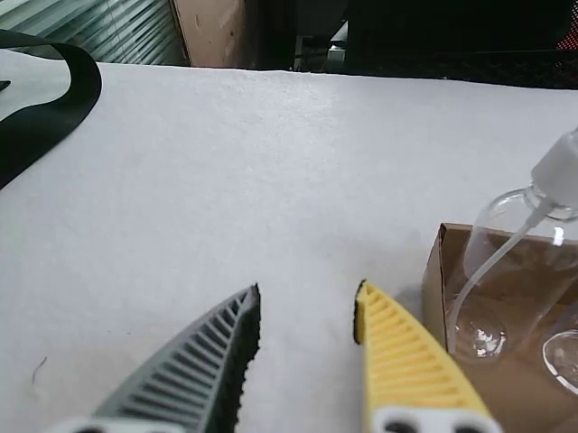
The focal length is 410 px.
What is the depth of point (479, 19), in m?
0.538
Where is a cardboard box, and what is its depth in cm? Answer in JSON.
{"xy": [522, 396], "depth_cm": 21.7}
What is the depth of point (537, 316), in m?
0.195
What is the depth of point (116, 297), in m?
0.269
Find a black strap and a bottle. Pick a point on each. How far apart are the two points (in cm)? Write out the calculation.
Black strap: at (32, 130), depth ≈ 37.7 cm
Bottle: at (517, 266), depth ≈ 17.2 cm
Difference across the image ≈ 34.7 cm
Depth difference = 37.7 - 17.2 = 20.5 cm
Distance = √(difference across the image² + depth difference²) = √(34.7² + 20.5²) = 40.3 cm
